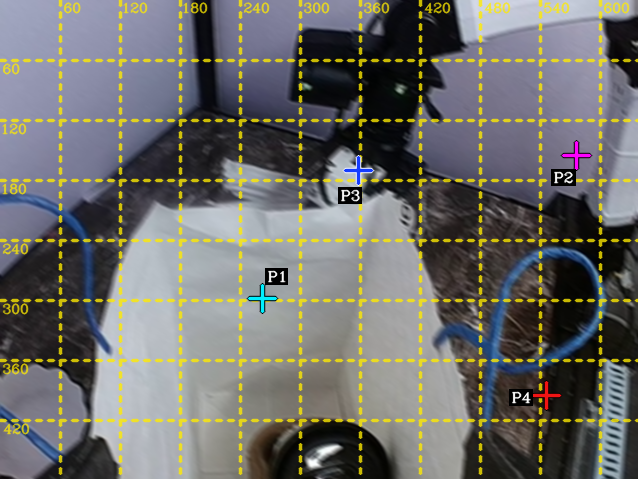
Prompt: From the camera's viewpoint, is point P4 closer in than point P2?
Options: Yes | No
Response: Yes

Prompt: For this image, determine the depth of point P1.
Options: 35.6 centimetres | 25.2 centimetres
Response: 35.6 centimetres

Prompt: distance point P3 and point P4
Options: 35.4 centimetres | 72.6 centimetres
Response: 35.4 centimetres

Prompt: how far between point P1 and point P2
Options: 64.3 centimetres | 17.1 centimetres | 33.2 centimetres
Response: 64.3 centimetres

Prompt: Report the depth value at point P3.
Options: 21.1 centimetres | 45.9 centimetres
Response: 45.9 centimetres

